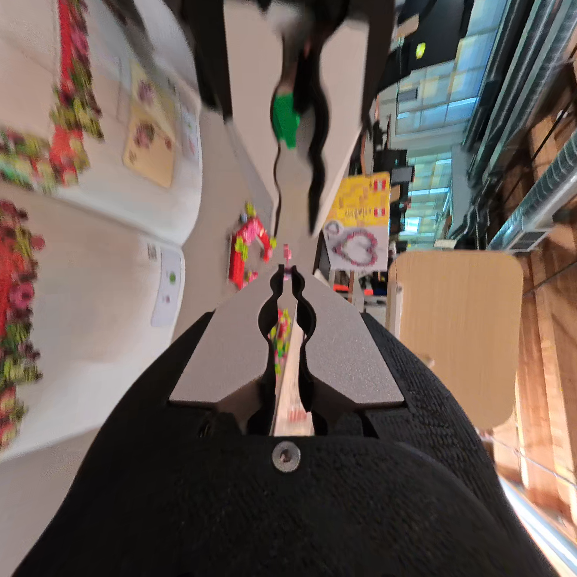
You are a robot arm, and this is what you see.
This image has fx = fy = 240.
what is distance of the spot at pixel (572, 433) to the camera
1: 715.5 centimetres 2: 200.6 centimetres 3: 468.3 centimetres 4: 306.5 centimetres

4

Depth to the spot at pixel (33, 432), please.
1: 51.3 centimetres 2: 24.5 centimetres 3: 5.6 centimetres 4: 11.7 centimetres

4

Hey, which is nearer the camera, the spot at pixel (79, 305) or the spot at pixel (163, 206)?
1: the spot at pixel (163, 206) 2: the spot at pixel (79, 305)

2

Does the spot at pixel (89, 325) sit beyond the 20 centimetres mark from the camera?
1: Yes 2: No

2

What depth would a depth sensor at the camera report for the spot at pixel (42, 444)?
1: 12.1 centimetres 2: 19.0 centimetres

1

Between the spot at pixel (42, 444) and the spot at pixel (515, 236), what's the distance?
1: 132.9 centimetres 2: 258.7 centimetres 3: 68.3 centimetres 4: 503.5 centimetres

4

In this picture, how far from the camera is the spot at pixel (515, 236)?
1: 362.2 centimetres 2: 192.6 centimetres

1

What's the length of the vector from the spot at pixel (163, 206) to the spot at pixel (572, 433)?
1: 505.8 centimetres 2: 1919.2 centimetres 3: 3738.4 centimetres 4: 985.3 centimetres

1

